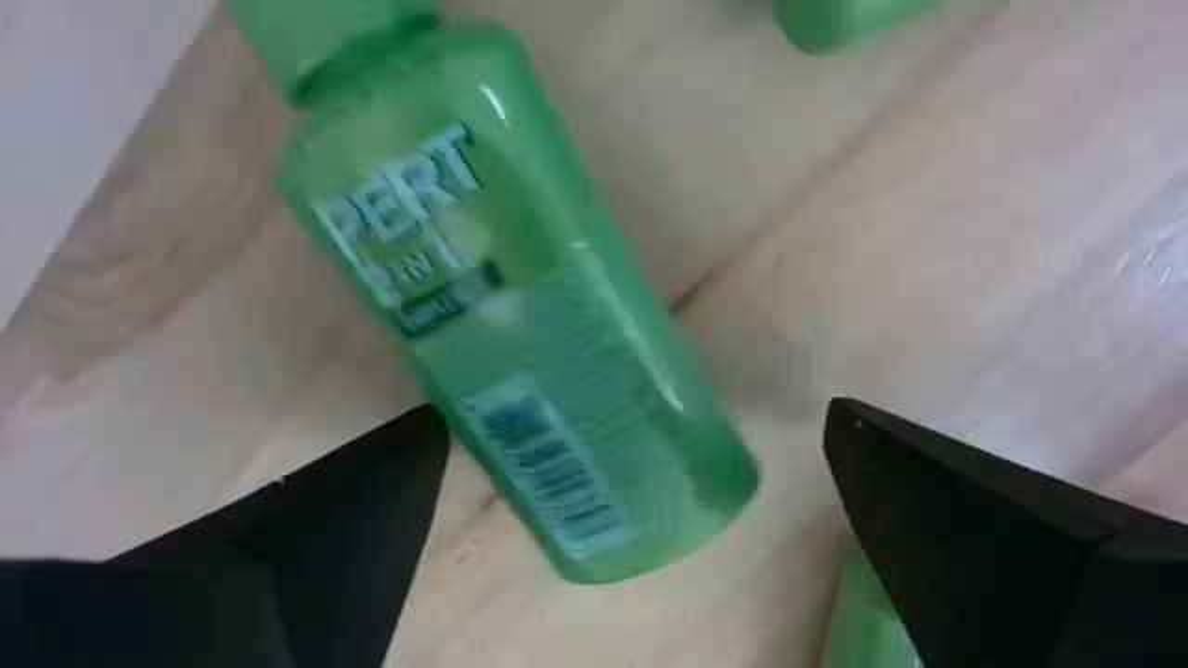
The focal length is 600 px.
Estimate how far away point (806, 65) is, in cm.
9.0
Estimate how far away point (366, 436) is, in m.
0.088
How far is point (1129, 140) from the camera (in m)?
0.096
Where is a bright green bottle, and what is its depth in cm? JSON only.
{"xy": [520, 318], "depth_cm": 7.8}
